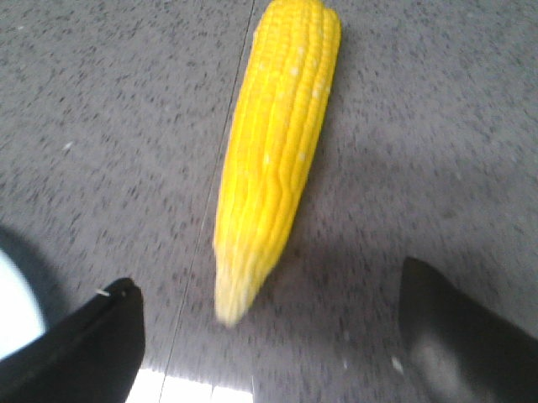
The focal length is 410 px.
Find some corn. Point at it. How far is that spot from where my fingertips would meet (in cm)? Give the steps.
Where the fingertips would meet: at (277, 305), depth ≈ 11.7 cm
Corn: at (284, 91), depth ≈ 22.2 cm
Forward = object depth − fingertip depth = 22.2 − 11.7 = 10.5 cm
Right of the fingertips ≈ 0.7 cm
Down from the fingertips ≈ -8.5 cm
Distance = √(forward² + right² + down²) = √(10.5² + 0.7² + (-8.5)²) = 13.5 cm
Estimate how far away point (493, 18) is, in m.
0.282
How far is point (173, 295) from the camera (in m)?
0.238
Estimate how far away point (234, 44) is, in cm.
27.9
